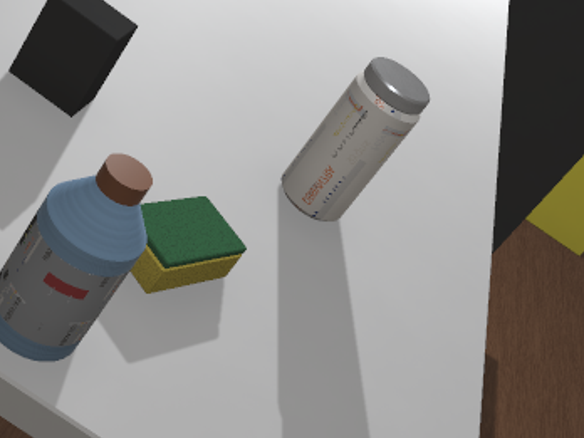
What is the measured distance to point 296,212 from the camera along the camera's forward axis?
96.3 cm

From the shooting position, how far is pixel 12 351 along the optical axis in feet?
2.160

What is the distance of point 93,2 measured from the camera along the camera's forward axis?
2.800 ft

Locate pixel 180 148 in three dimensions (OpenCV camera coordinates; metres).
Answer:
(-0.095, -0.060, 0.931)

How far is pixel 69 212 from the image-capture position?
616 millimetres

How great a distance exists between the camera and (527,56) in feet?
6.726

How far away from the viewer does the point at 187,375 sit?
732 mm

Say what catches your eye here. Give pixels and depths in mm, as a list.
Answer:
- jar [354,140]: 919 mm
- bottle [69,260]: 618 mm
- box [73,47]: 844 mm

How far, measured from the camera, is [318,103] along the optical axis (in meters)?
1.150

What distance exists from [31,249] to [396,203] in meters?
0.520

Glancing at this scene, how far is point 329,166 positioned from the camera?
0.936 meters

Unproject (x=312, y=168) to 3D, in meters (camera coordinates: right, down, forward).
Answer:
(0.018, -0.043, 0.944)
